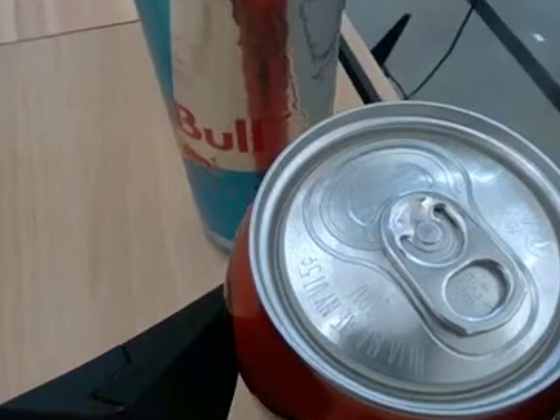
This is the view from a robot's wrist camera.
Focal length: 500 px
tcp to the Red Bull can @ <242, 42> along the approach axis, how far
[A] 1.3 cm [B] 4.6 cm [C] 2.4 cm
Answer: C
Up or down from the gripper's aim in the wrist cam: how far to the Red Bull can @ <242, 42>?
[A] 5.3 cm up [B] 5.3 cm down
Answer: A
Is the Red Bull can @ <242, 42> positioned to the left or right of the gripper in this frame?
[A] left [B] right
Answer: A
